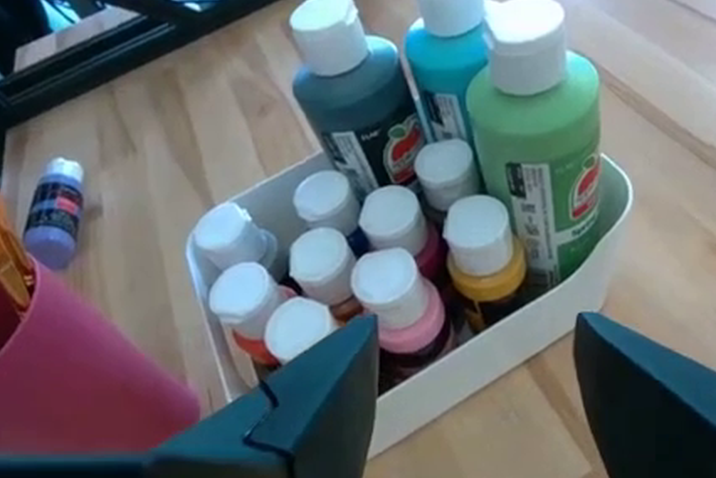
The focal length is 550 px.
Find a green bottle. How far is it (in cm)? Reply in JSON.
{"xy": [531, 95], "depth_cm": 19.3}
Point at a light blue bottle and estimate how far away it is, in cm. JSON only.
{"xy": [446, 41], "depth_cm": 22.8}
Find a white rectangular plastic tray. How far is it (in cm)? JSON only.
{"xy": [513, 342], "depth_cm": 26.3}
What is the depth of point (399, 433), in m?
0.27
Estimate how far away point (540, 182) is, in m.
0.21
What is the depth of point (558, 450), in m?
0.26
